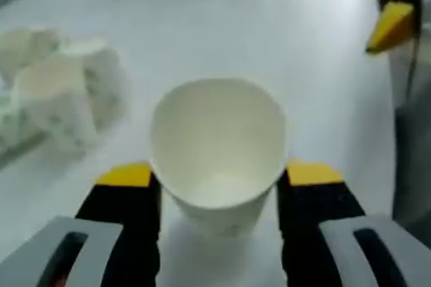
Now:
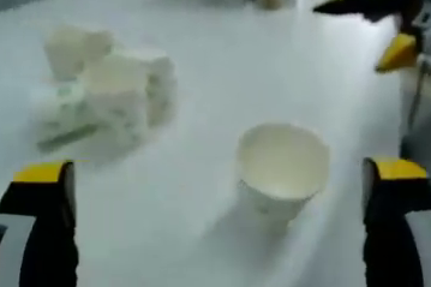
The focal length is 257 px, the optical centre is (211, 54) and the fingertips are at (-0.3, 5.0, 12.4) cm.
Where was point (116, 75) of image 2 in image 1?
[51, 75]
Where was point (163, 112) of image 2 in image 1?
[112, 109]
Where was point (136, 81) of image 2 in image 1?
[71, 78]
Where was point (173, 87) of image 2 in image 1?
[120, 79]
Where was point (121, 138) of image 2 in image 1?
[63, 146]
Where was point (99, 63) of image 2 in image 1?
[40, 64]
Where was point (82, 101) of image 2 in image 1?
[21, 110]
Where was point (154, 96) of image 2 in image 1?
[96, 93]
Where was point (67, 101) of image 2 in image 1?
[8, 112]
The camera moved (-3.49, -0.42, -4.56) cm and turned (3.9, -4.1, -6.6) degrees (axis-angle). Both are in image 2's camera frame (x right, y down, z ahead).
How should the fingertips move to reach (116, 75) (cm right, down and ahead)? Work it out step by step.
In image 1: (51, 75)
Lens distortion: too large to triangulate
Estimated depth ≈ 25.3 cm
Right of the camera ≈ -9.7 cm
Down from the camera ≈ 2.2 cm
Offset = (right, down, depth) − fingertips = (-9.7, 2.2, 25.3) − (-0.3, 5.0, 12.4) = (-9.4, -2.8, 12.9) cm
If I closed now, would that point be between the fingertips? no
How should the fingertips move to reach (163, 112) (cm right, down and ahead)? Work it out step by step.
In image 1: (112, 109)
Lens distortion: too large to triangulate
Estimated depth ≈ 30.9 cm
Right of the camera ≈ -5.8 cm
Down from the camera ≈ 7.2 cm
Offset = (right, down, depth) − fingertips = (-5.8, 7.2, 30.9) − (-0.3, 5.0, 12.4) = (-5.5, 2.2, 18.5) cm
If I closed now, would that point be between the fingertips? no
